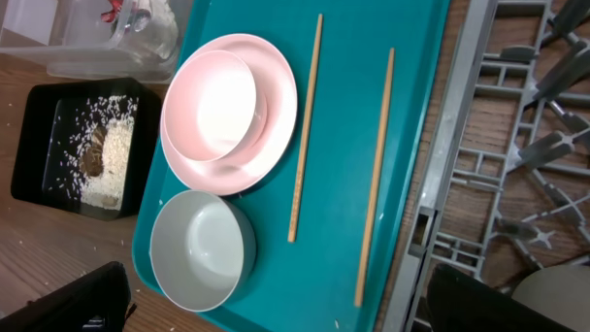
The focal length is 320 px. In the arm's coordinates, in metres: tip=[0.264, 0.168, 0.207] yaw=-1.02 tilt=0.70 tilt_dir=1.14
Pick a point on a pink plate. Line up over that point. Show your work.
Pink plate: at (224, 176)
Spot straight below the gripper: (375, 232)
Gap right in the image ~ -0.161 m
Gap up in the image ~ 0.057 m
Image right, in the arm's axes = (cos(yaw), sin(yaw)) = (cos(-1.02), sin(-1.02)) = (0.523, -0.852)
Image up, in the arm's axes = (-sin(yaw), cos(yaw)) = (0.852, 0.523)
Move = gap right * image right + gap up * image up = -0.161 * (0.523, -0.852) + 0.057 * (0.852, 0.523) = (-0.036, 0.167) m
Target = tip + move = (0.264, 0.168) + (-0.036, 0.167) = (0.228, 0.335) m
Distance to move = sqrt((-0.036)**2 + 0.167**2) = 0.171 m
Already lined up (within 0.02 m)? 0.171 >= 0.02, so no
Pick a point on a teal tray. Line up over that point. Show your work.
Teal tray: at (291, 305)
Spot straight below the gripper: (375, 232)
Gap right in the image ~ -0.085 m
Gap up in the image ~ -0.075 m
Image right, in the arm's axes = (cos(yaw), sin(yaw)) = (cos(-1.02), sin(-1.02)) = (0.523, -0.852)
Image up, in the arm's axes = (-sin(yaw), cos(yaw)) = (0.852, 0.523)
Move = gap right * image right + gap up * image up = -0.085 * (0.523, -0.852) + (-0.075) * (0.852, 0.523) = (-0.108, 0.033) m
Target = tip + move = (0.264, 0.168) + (-0.108, 0.033) = (0.156, 0.201) m
Distance to move = sqrt((-0.108)**2 + 0.033**2) = 0.113 m
Already lined up (within 0.02 m)? 0.113 >= 0.02, so no
